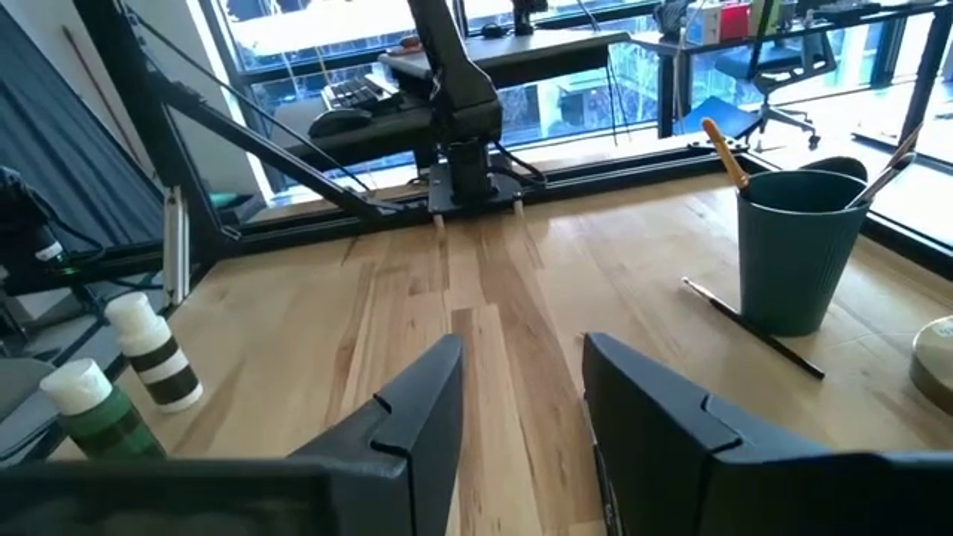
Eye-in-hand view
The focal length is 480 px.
What length does the teal round cup have?
a: 3 in b: 5 in
b
What's the z-distance of the teal round cup from the camera?
a: 7 in b: 4 in c: 12 in
c
